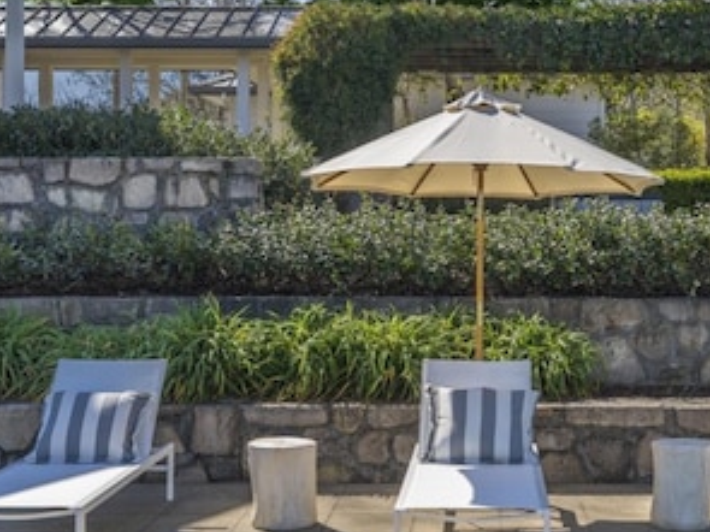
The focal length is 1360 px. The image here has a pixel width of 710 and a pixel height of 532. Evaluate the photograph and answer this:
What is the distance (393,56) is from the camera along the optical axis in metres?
15.6

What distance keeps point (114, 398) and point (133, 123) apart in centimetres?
524

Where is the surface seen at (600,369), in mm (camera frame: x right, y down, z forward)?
(1760, 741, 9651)

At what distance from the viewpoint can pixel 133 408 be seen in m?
7.85

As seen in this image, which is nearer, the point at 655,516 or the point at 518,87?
the point at 655,516

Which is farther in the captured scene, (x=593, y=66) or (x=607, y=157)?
(x=593, y=66)

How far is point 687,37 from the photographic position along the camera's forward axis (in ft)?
51.5

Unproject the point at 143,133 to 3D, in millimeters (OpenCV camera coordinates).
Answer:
(-1912, -1195, 12586)

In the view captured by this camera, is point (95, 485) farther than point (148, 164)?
No

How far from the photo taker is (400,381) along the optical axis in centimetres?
904

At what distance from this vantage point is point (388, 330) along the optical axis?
30.3ft

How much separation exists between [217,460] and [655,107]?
1997 cm

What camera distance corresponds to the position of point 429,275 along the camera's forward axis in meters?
10.2

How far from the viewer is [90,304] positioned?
1024 cm

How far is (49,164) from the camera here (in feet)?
36.8

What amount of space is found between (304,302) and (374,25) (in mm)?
6160

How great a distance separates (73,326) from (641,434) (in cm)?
427

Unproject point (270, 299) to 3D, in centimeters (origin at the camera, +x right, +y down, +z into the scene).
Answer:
(-62, 25, 1012)

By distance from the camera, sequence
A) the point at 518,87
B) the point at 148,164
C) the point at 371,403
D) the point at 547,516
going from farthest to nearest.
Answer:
the point at 518,87, the point at 148,164, the point at 371,403, the point at 547,516

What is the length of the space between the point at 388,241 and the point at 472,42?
6127 millimetres

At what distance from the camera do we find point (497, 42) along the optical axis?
15775 millimetres

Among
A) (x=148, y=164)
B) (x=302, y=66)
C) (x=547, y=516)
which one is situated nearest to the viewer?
(x=547, y=516)

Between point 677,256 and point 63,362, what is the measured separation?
4.50 meters
